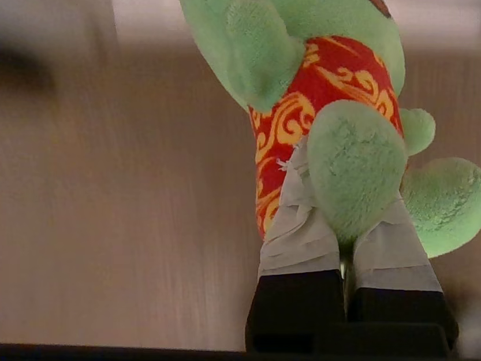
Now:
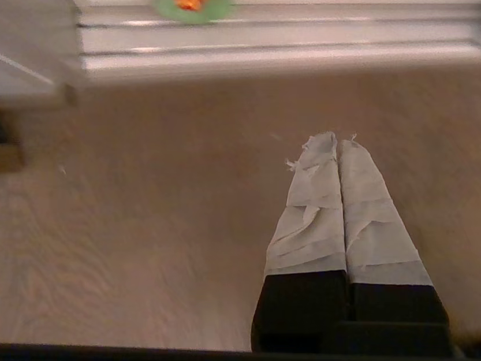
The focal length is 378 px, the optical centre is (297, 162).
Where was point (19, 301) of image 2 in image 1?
[50, 232]
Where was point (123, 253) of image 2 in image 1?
[139, 201]
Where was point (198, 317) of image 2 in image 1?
[199, 263]
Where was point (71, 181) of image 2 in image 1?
[98, 134]
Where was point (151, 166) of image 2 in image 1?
[168, 127]
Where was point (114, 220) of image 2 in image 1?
[132, 172]
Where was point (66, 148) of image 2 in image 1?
[95, 105]
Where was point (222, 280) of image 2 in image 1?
[223, 233]
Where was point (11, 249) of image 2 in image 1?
[45, 187]
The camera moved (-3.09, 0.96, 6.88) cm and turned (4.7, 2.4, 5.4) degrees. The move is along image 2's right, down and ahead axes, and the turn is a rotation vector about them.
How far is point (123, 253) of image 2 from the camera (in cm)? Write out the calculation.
Match in image 1: (139, 201)
Lens distortion: small
Without the rotation = (139, 201) rotated by (-4.7, -2.4, -5.4) degrees = (124, 250)
Shift in y = 250 − 253 = -3 px, too small to triangulate
Estimated depth ≈ 61.0 cm
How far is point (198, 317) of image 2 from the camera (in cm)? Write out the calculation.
Match in image 1: (199, 263)
Lens distortion: small
Without the rotation = (199, 263) rotated by (-4.7, -2.4, -5.4) degrees = (191, 308)
Shift in y = 308 − 317 = -9 px, too small to triangulate
Estimated depth ≈ 64.3 cm
